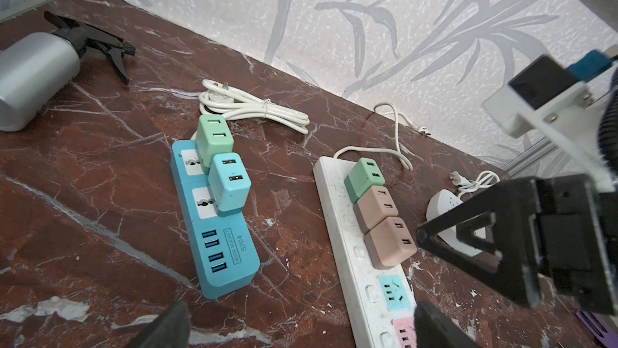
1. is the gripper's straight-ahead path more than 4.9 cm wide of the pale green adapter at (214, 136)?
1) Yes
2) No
1
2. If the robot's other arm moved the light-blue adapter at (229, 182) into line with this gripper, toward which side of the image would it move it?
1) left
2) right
2
